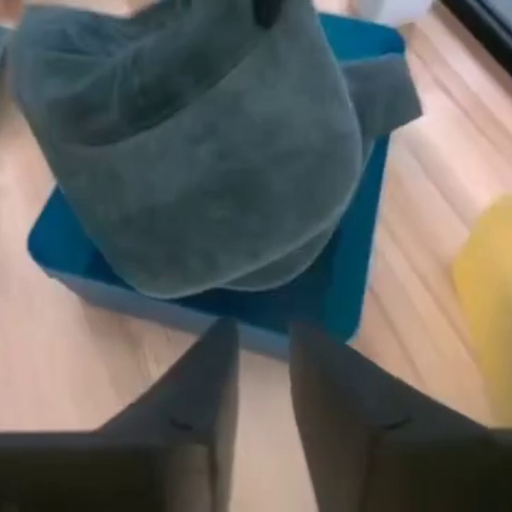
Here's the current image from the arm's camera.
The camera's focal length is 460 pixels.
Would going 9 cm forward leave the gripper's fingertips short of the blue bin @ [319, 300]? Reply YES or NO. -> YES
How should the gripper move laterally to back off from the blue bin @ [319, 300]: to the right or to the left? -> Left
